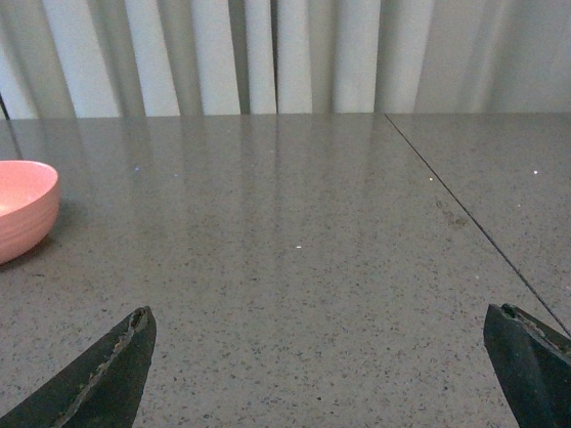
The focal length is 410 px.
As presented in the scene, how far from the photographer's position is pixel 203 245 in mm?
357

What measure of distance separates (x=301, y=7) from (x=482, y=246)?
48.9 centimetres

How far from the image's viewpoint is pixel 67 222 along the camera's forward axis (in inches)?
15.34

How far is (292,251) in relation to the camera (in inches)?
13.71

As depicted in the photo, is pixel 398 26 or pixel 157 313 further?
pixel 398 26

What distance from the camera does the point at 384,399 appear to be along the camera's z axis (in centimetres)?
22.3

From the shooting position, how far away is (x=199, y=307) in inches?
11.25

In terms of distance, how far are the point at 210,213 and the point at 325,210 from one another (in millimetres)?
116

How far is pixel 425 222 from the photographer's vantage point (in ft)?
1.30

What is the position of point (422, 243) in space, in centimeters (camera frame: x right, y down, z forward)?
(12.0, 2.6, 36.2)

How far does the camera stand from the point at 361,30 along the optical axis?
67.5 cm

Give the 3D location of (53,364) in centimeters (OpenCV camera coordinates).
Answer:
(-14.1, 9.1, 24.0)

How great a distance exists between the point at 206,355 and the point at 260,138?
412 mm

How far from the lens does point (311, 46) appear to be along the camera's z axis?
27.71 inches

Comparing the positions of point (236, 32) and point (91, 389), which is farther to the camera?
point (236, 32)

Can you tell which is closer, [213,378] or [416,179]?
[213,378]

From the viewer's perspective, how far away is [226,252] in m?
0.35

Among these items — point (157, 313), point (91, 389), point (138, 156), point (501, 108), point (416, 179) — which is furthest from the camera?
point (501, 108)

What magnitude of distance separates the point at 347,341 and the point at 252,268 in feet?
0.33

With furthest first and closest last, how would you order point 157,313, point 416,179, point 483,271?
point 416,179, point 483,271, point 157,313

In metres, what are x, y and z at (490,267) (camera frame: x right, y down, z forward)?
(0.166, 0.044, 0.331)

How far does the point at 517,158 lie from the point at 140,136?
0.54 meters

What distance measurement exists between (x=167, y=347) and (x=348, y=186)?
0.28 m
